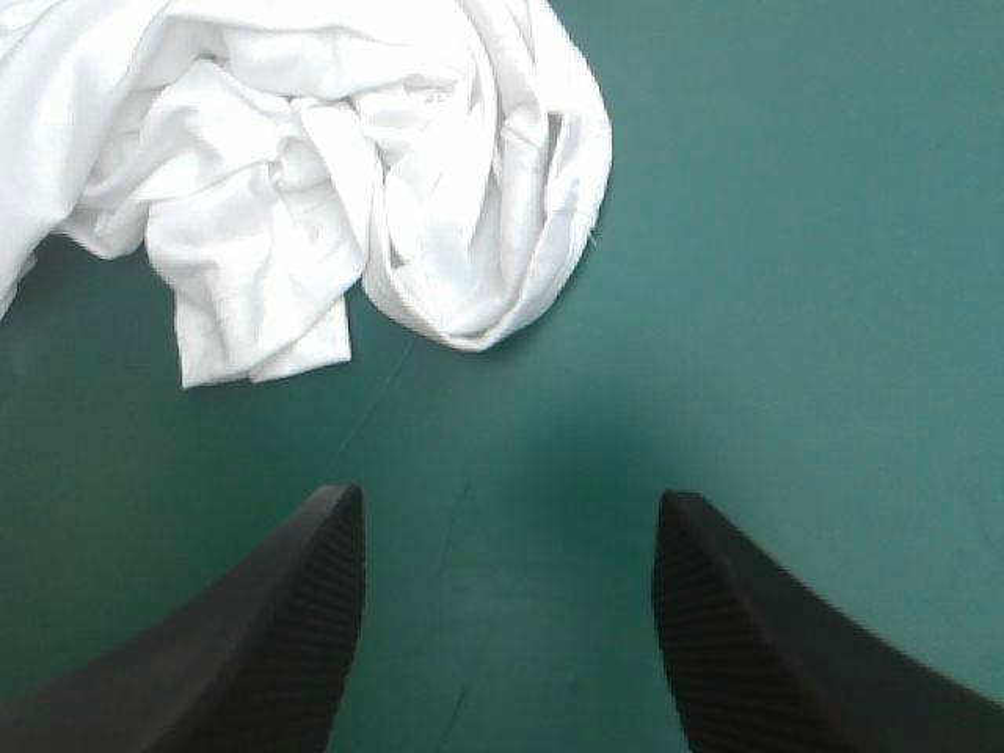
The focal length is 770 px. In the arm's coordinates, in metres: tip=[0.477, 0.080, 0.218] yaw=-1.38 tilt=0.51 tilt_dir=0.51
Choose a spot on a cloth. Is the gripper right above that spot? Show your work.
Cloth: pixel (294, 149)
Spot straight below the gripper: (571, 488)
Error right in the picture ≈ -0.100 m
Error up in the picture ≈ 0.117 m
Picture right, in the arm's axes = (cos(yaw), sin(yaw)) = (cos(-1.38), sin(-1.38)) = (0.190, -0.982)
Picture up, in the arm's axes = (-sin(yaw), cos(yaw)) = (0.982, 0.190)
Move = error right × picture right + error up × picture up = -0.100 × (0.190, -0.982) + 0.117 × (0.982, 0.190) = (0.096, 0.120) m
Target = tip + move = (0.477, 0.080) + (0.096, 0.120) = (0.573, 0.200) m
Distance to move = √(0.096² + 0.120²) = 0.154 m
Lined up (within 0.02 m)? 0.154 ≥ 0.02, so no
